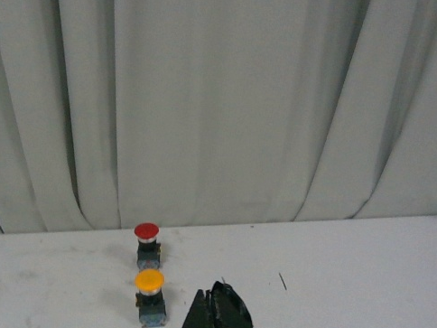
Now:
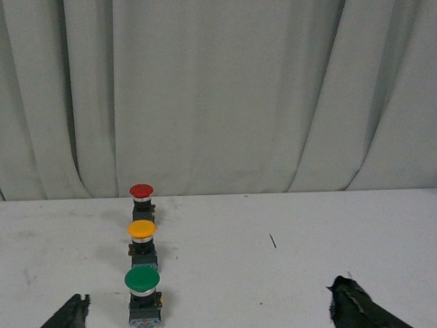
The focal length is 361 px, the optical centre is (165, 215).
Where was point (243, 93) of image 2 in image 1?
[251, 127]
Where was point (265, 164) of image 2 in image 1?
[273, 195]
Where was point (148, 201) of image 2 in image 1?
[154, 241]
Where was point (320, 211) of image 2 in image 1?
[330, 244]
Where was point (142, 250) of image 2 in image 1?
[150, 302]
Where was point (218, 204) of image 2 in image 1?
[224, 236]
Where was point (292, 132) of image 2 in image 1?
[300, 164]
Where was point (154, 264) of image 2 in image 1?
[163, 314]
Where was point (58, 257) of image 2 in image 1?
[61, 302]
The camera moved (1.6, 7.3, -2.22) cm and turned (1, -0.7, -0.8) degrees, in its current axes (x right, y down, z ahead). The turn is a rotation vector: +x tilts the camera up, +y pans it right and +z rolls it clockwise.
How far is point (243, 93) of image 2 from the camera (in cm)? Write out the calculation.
Match in image 1: (251, 127)
Lens distortion: small
Corrected for the turn = (251, 127) rotated by (-1, 0.7, 0.8) degrees = (256, 135)
Parallax in y = 135 - 93 = 42 px
Pixels from centre = 135 - 215 = -80 px
Depth = (focal length · move down - pixels from centre · move ahead) / parallax = (361 · 7.3 - (-80) · (-2.22)) / 42 = (2635.3 - 177.6) / 42 = 2457.7 / 42 = 58.5 cm
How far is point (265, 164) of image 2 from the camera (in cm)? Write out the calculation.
Match in image 1: (273, 195)
Lens distortion: small
Corrected for the turn = (273, 195) rotated by (-1, 0.7, 0.8) degrees = (278, 203)
Parallax in y = 203 - 164 = 39 px
Pixels from centre = 203 - 215 = -12 px
Depth = (focal length · move down - pixels from centre · move ahead) / parallax = (361 · 7.3 - (-12) · (-2.22)) / 39 = (2635.3 - 26.64) / 39 = 2608.66 / 39 = 66.9 cm
